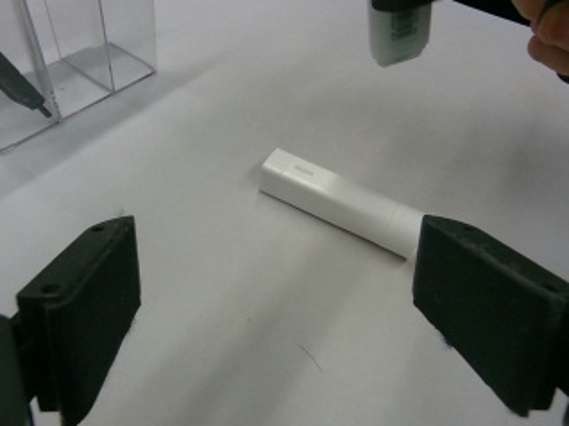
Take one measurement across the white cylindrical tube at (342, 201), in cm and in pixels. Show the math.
Physical size ≈ 2.2 cm
Edges: (333, 222), (351, 183)
Apparent size = √((351 - 333)² + (222 - 183)²) = 43 px
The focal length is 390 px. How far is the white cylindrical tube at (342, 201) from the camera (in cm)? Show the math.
Depth = focal length · physical size / apparent size = 390 · 2.2 / 43 = 20.0 cm
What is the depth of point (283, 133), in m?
0.26
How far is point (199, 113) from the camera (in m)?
0.26
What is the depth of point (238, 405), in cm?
14.9
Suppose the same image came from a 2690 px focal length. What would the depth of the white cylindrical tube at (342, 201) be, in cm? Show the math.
Depth = focal length · physical size / apparent size = 2690 · 2.2 / 43 = 137.6 cm
